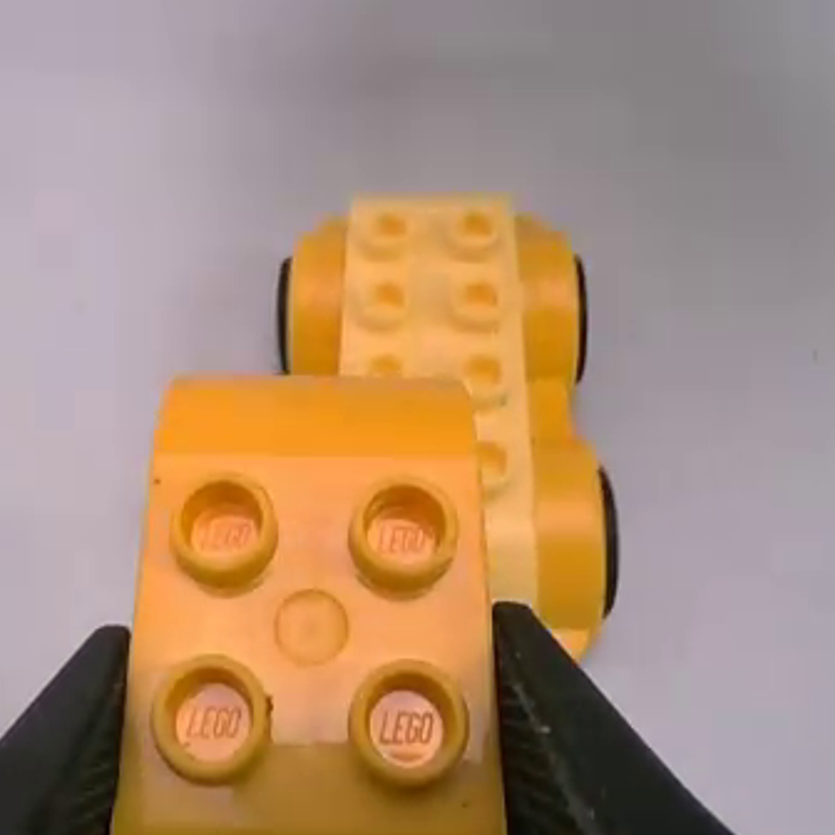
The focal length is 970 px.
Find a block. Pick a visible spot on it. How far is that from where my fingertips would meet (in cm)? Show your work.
Where the fingertips would meet: at (299, 672), depth: about 9.5 cm
Block: at (309, 759), depth: about 8.0 cm
Ahead = object depth - fingertip depth = 8.0 - 9.5 = -1.5 cm
Right of the fingertips: about 0.1 cm
Down from the fingertips: about 0.2 cm
Straight-line distance = sqrt(ahead^2 + right^2 + down^2) = sqrt((-1.5)^2 + 0.1^2 + 0.2^2) = 1.5 cm
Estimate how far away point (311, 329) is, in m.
0.18
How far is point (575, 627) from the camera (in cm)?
15.5
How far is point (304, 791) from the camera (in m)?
0.08
